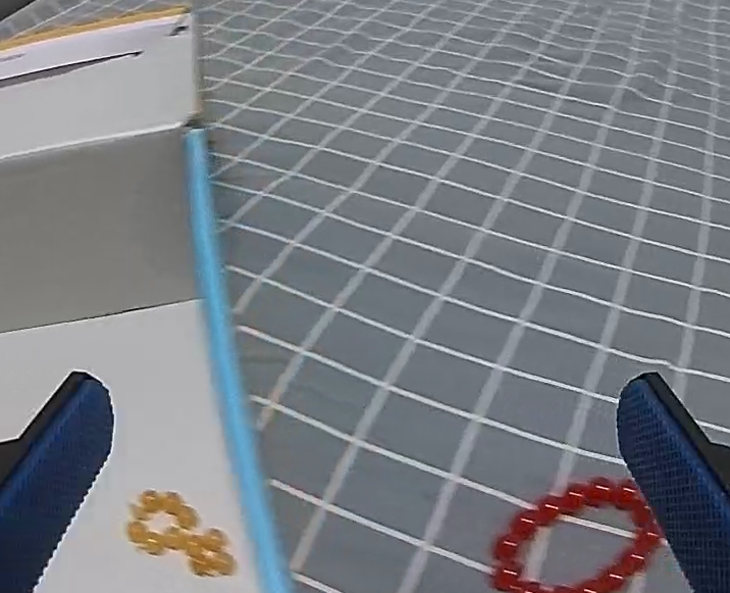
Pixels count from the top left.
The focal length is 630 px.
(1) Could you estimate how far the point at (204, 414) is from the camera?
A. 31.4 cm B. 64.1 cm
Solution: A. 31.4 cm
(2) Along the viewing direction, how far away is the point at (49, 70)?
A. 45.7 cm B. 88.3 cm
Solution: A. 45.7 cm
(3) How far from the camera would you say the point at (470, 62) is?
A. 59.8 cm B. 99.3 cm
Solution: A. 59.8 cm
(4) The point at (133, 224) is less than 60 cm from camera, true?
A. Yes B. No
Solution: A. Yes
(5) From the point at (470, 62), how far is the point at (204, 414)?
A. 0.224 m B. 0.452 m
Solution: B. 0.452 m
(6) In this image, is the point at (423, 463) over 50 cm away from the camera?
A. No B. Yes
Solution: A. No
